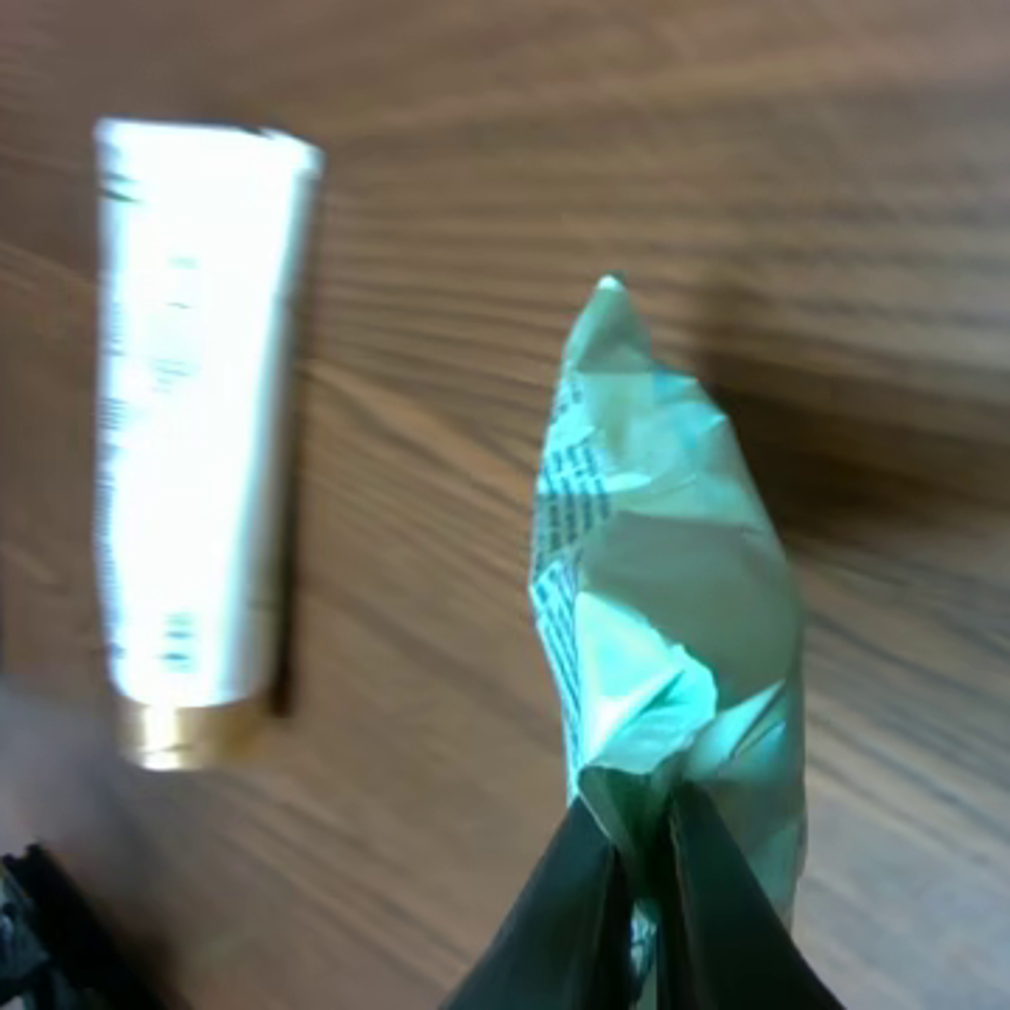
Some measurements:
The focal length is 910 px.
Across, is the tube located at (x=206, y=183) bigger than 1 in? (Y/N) Y
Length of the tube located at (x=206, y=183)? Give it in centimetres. The actual length of the tube located at (x=206, y=183) is close to 21.1 cm.
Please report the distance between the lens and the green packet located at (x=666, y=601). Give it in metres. The z-distance from the camera to the green packet located at (x=666, y=601) is 0.096 m.
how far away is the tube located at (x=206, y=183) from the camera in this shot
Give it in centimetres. The tube located at (x=206, y=183) sits 28.4 cm from the camera.
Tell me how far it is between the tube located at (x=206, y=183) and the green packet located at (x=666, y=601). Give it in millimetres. The straight-line distance between the tube located at (x=206, y=183) and the green packet located at (x=666, y=601) is 259 mm.
